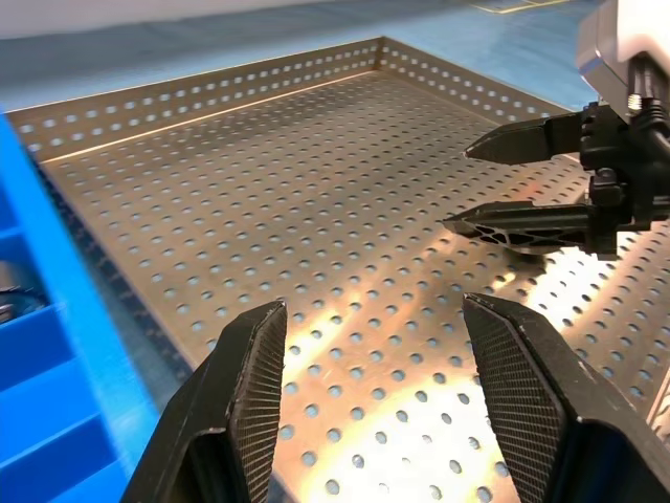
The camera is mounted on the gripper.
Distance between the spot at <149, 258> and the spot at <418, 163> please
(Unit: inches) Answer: 9.1 inches
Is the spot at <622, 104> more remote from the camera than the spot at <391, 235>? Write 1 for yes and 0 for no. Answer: 0
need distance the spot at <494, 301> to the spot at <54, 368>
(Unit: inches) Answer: My estimate is 7.5 inches.
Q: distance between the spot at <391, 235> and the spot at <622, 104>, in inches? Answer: It's about 5.9 inches.
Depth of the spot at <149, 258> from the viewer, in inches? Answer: About 9.9 inches from the camera.
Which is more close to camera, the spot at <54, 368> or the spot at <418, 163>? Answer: the spot at <54, 368>
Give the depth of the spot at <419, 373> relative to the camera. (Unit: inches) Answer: Depth: 8.3 inches.
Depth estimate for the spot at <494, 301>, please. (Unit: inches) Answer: Maybe 3.7 inches.
